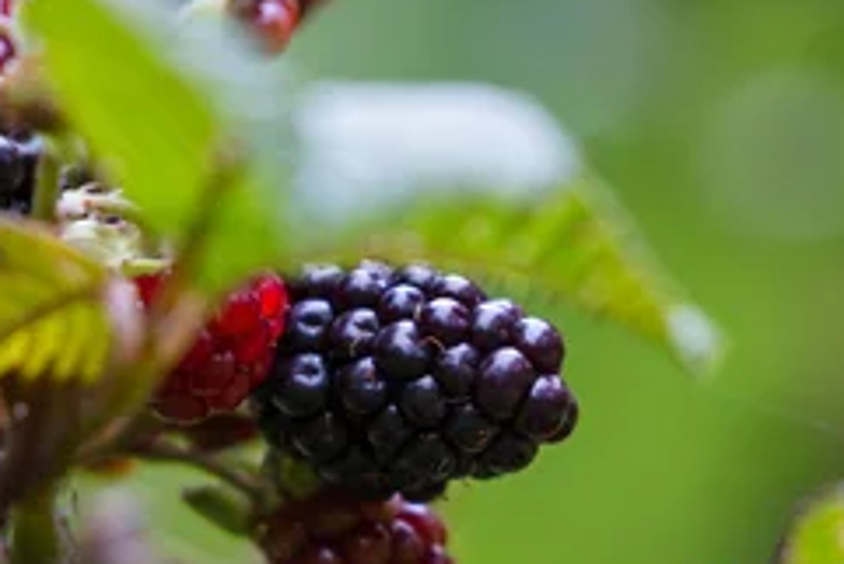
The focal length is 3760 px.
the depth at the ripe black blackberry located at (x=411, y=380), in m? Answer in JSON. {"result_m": 0.269}
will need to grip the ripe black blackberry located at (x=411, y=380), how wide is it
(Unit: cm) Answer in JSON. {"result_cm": 1.7}
